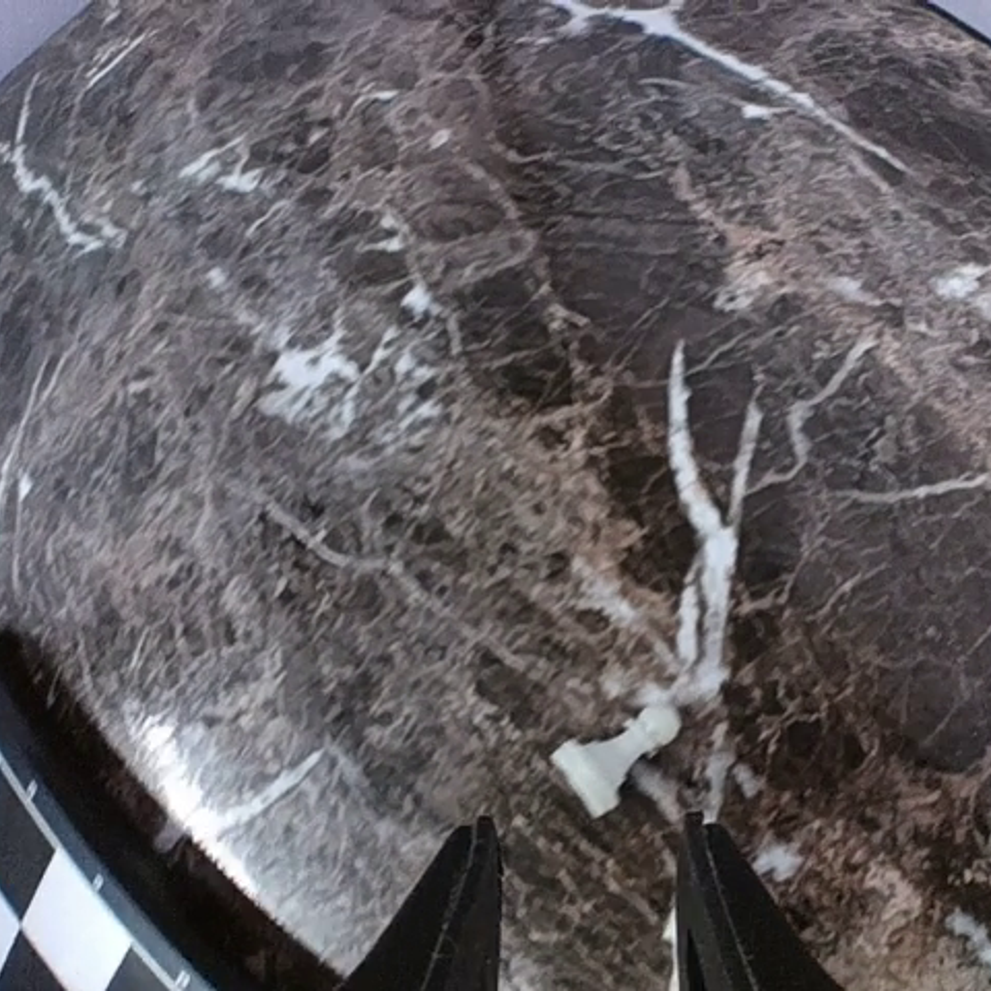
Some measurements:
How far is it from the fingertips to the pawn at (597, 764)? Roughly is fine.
4 cm

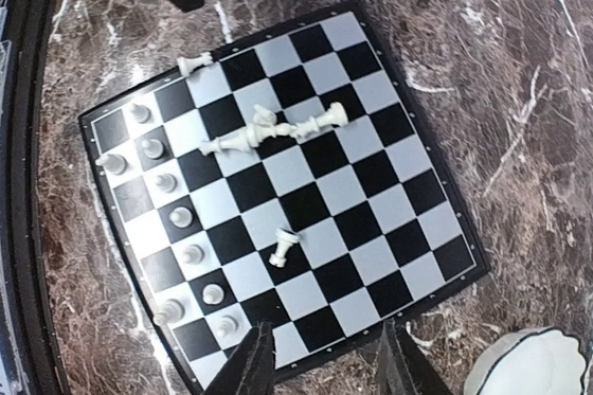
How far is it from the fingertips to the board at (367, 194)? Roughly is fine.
20 cm

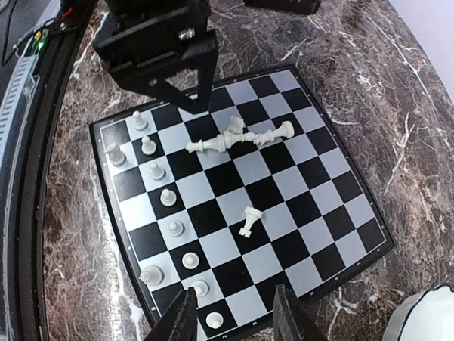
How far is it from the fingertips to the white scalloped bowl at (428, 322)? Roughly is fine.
33 cm

